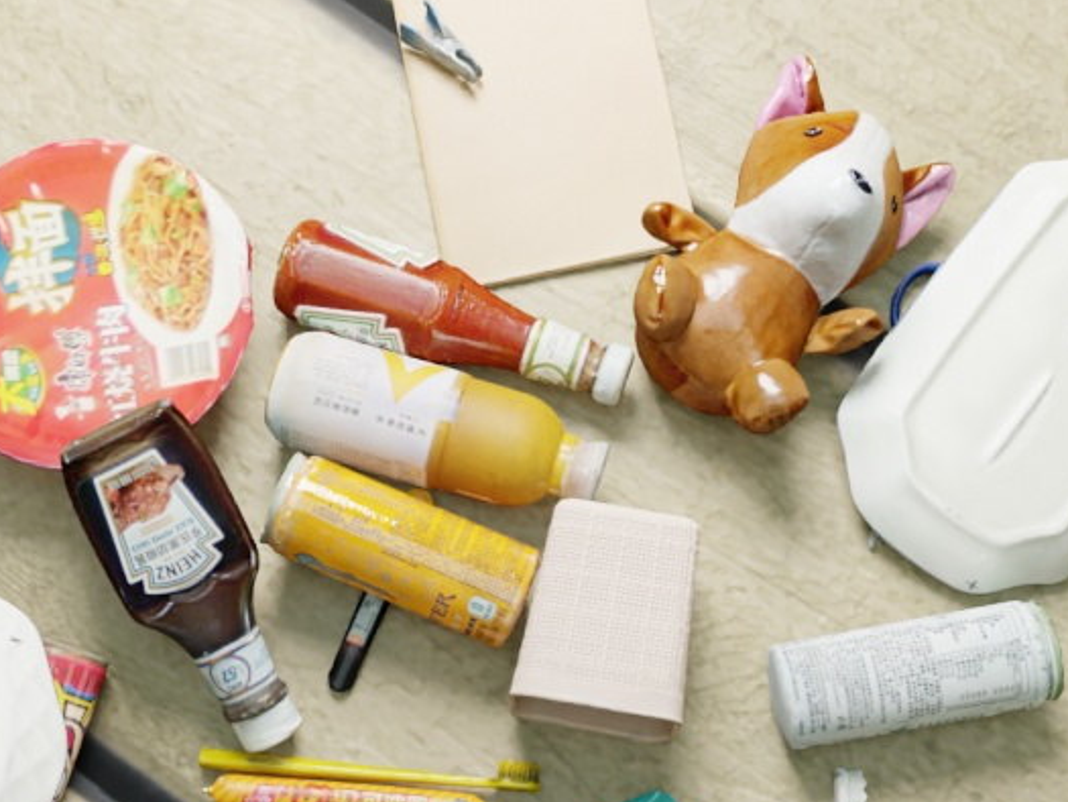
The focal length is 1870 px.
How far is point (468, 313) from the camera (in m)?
1.026
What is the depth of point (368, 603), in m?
1.044
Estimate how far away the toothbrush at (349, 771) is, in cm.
103.3
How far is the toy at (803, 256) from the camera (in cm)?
102.1
